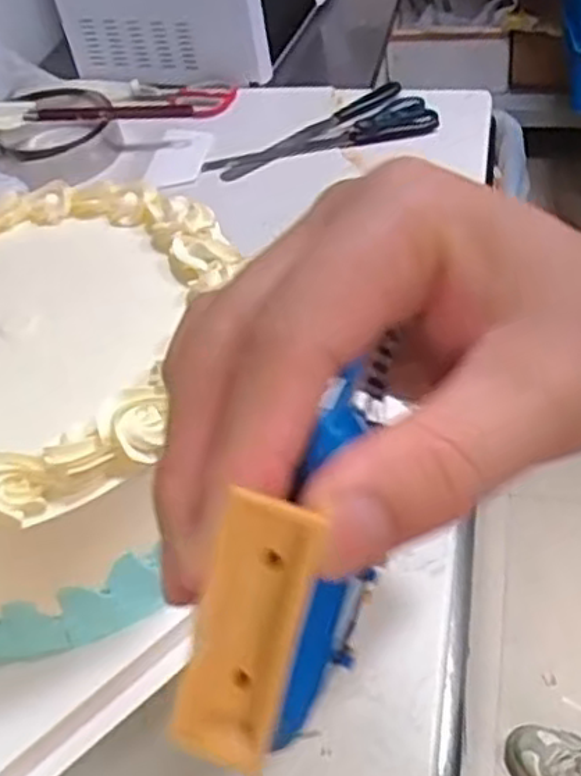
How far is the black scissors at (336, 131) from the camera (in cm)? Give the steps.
Edge pixels: (203, 167), (436, 112)
Real size across the line of sight ≈ 34.0 cm
Apparent size = √((436 − 203)² + (167 − 112)²) = 239 px
Focal length ≈ 830 px
Depth = focal length × real size ÷ apparent size = 830 × 34.0 ÷ 239 = 118.1 cm
